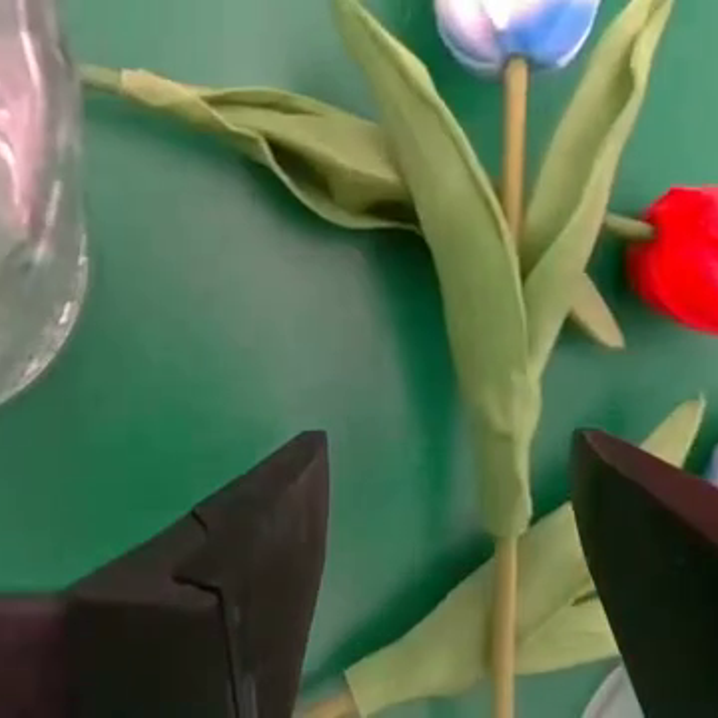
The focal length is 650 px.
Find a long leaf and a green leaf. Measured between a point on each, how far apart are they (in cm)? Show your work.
Long leaf: pixel (429, 667), depth: about 14.0 cm
Green leaf: pixel (593, 132), depth: about 13.5 cm
Gap across the image: about 11.9 cm
Depth gap = 14.0 - 13.5 = 0.5 cm
Distance = sqrt(gap across the image^2 + depth gap^2) = sqrt(11.9^2 + 0.5^2) = 11.9 cm
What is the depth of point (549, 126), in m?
0.16
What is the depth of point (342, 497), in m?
0.14
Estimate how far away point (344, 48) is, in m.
0.15
